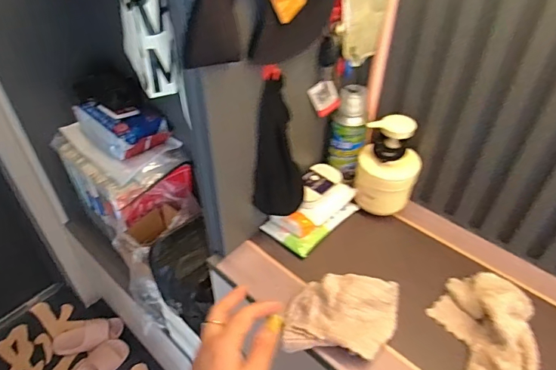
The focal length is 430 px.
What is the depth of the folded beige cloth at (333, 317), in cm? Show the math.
Opposite edges: (283, 316), (398, 316)
Physical size ≈ 13.3 cm
Apparent size = 398 − 283 = 115 px
Distance = focal length × physical size ÷ apparent size = 430 × 13.3 ÷ 115 = 49.7 cm
